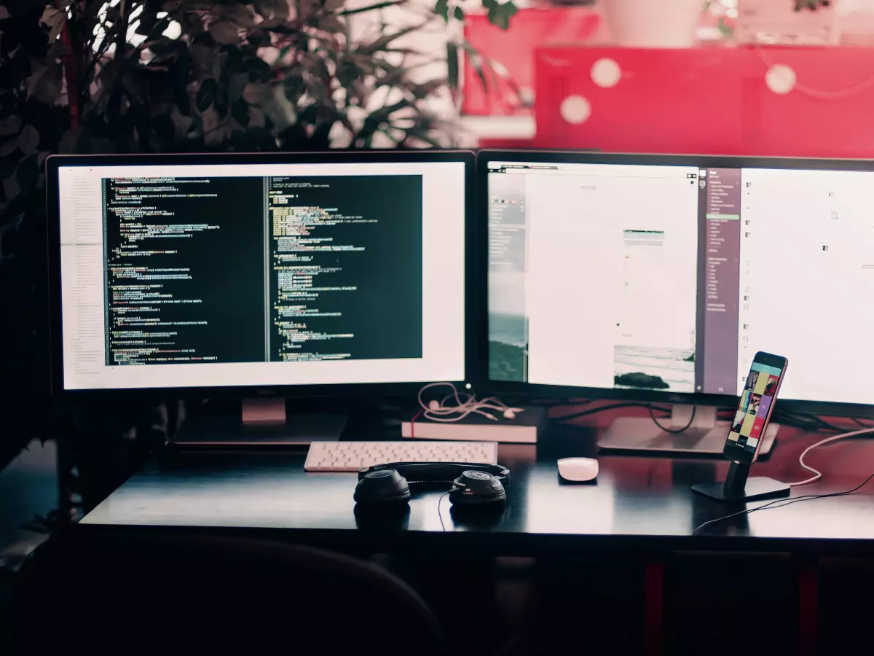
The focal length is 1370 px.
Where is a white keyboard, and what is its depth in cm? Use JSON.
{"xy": [394, 454], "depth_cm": 194.2}
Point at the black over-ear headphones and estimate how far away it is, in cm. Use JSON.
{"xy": [449, 473], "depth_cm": 187.3}
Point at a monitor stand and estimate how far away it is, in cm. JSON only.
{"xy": [676, 442], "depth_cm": 201.6}
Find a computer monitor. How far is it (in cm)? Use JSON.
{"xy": [259, 270], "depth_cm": 203.2}
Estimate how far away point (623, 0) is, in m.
2.272
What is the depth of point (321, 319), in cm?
204.5
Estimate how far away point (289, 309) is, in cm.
204.2
